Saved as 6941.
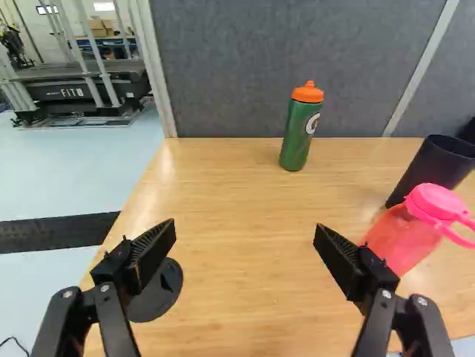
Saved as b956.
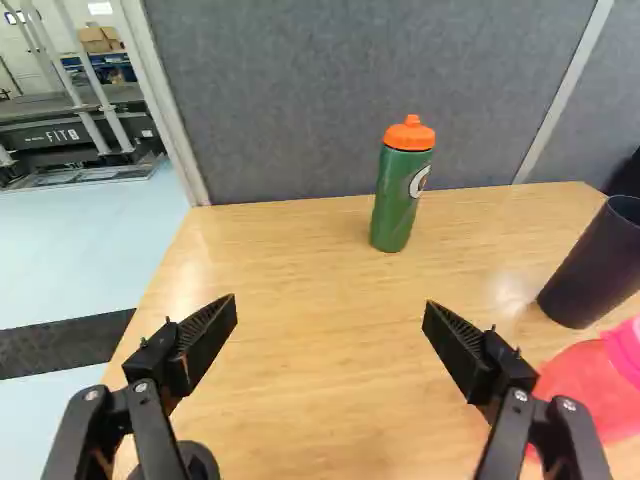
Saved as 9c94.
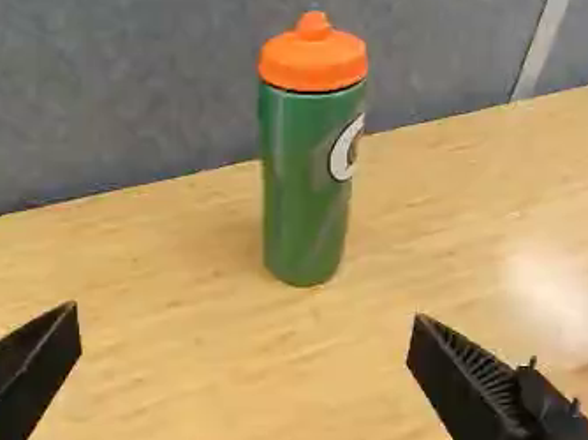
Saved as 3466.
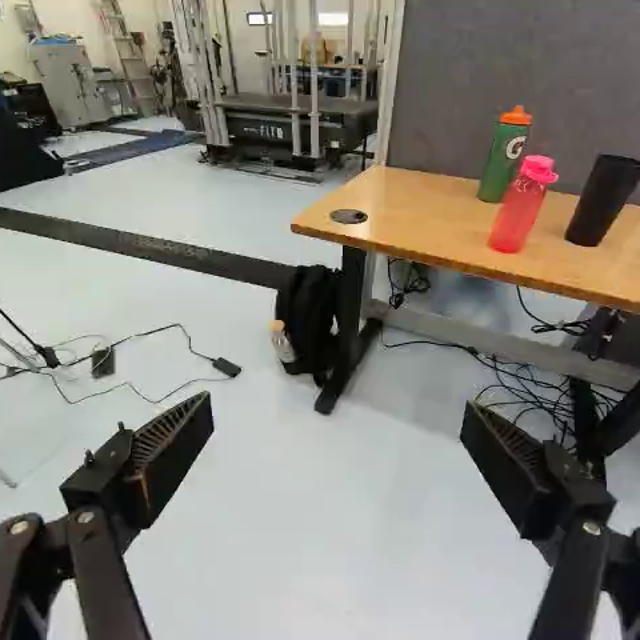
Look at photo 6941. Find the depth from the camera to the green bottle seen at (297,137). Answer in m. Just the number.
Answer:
0.437
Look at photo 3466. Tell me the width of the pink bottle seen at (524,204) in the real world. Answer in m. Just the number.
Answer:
0.072
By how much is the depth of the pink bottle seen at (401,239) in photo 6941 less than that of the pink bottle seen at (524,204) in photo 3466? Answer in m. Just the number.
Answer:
0.381
